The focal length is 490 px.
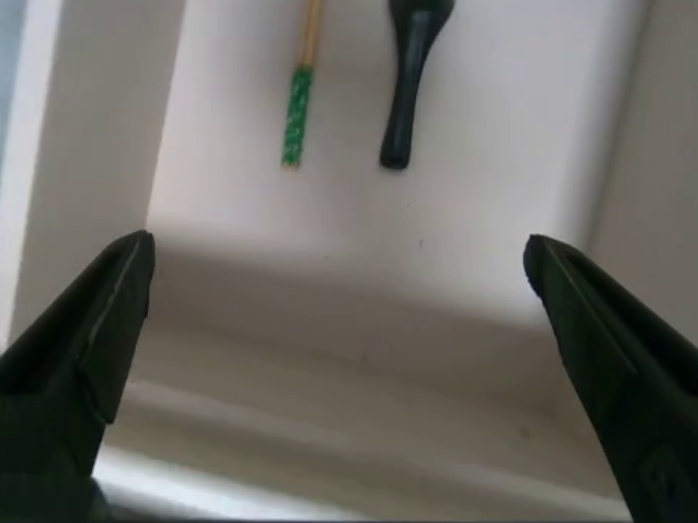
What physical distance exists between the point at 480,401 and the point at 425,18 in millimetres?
271

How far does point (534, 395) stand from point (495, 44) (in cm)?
25.7

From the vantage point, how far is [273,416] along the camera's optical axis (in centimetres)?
25.3

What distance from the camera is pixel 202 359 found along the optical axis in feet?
1.026

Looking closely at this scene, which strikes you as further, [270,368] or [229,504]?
[270,368]

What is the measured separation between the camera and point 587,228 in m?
0.367

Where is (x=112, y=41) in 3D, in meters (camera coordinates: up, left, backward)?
(0.130, 0.139, -0.277)

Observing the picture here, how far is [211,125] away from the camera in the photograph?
369 millimetres

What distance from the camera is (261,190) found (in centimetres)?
37.0

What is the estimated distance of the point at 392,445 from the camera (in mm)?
251

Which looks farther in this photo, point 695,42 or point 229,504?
point 695,42

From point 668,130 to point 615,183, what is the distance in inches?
2.08

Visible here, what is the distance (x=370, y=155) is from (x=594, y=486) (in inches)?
9.62

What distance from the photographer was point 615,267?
1.067 ft

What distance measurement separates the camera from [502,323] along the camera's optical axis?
0.369 m

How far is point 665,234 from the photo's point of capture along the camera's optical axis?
0.283 metres

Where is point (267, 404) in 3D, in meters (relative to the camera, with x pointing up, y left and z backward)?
(-0.078, 0.045, -0.266)

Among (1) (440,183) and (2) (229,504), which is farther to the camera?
(1) (440,183)

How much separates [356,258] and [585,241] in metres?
0.163

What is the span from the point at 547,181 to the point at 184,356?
0.282 m

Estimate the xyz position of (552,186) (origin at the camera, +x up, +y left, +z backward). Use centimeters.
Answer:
(5.5, -14.6, -36.9)
